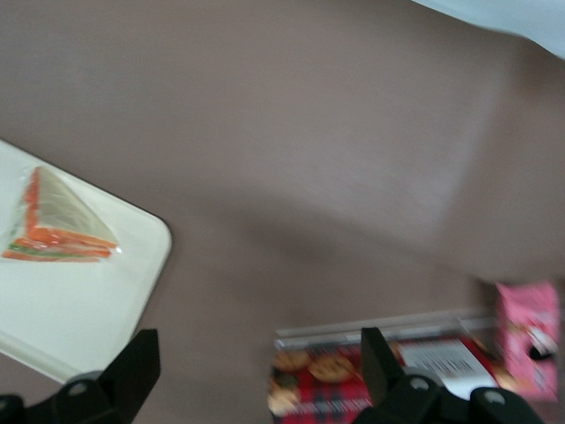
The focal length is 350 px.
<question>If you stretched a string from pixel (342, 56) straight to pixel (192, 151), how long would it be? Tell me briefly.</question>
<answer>Roughly 22.4 centimetres.</answer>
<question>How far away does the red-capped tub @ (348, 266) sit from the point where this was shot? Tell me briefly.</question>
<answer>I can't tell, because I don't see any red-capped tub.</answer>
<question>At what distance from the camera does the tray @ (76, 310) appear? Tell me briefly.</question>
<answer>47.2 centimetres, roughly.</answer>
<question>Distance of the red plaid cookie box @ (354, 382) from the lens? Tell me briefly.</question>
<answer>The red plaid cookie box @ (354, 382) sits about 34.5 centimetres away.</answer>
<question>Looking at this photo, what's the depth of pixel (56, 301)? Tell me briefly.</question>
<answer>The depth is 47.4 centimetres.</answer>
